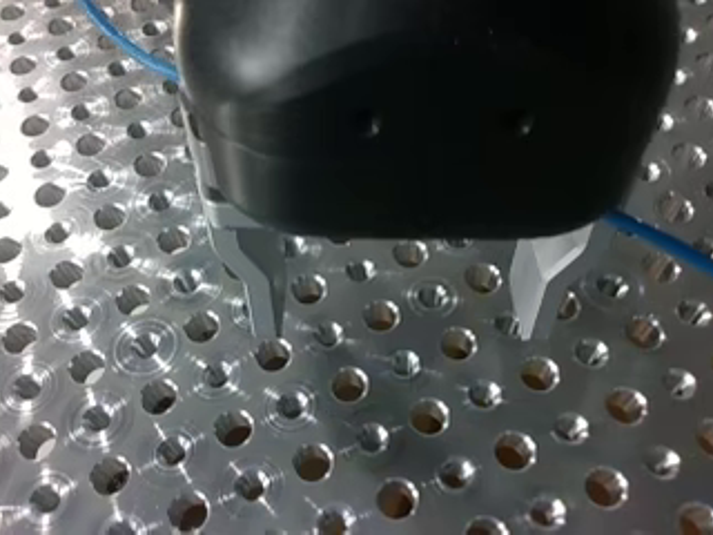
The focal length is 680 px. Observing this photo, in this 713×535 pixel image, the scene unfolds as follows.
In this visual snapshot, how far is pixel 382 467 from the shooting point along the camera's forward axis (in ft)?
0.494

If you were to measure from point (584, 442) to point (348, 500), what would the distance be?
0.055 m

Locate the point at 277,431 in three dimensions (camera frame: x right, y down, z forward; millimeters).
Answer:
(-18, 38, 155)

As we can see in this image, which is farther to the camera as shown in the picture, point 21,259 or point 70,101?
point 70,101

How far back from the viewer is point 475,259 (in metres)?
0.178

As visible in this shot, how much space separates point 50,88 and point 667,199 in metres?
0.188

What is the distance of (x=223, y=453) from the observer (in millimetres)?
153

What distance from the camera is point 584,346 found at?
166 millimetres

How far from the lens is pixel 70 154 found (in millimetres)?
201

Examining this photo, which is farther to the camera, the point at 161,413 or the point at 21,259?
the point at 21,259

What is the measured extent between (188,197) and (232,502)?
8.7cm

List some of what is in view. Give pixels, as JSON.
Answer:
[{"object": "cable", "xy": [709, 268]}]

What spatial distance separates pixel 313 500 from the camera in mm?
147

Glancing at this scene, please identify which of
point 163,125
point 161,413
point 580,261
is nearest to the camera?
point 580,261

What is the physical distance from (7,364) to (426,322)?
0.341 feet

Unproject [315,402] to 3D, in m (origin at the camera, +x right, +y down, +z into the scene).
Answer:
(-0.010, 0.032, 0.159)

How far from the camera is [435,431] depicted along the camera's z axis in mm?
158

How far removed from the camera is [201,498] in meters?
0.148
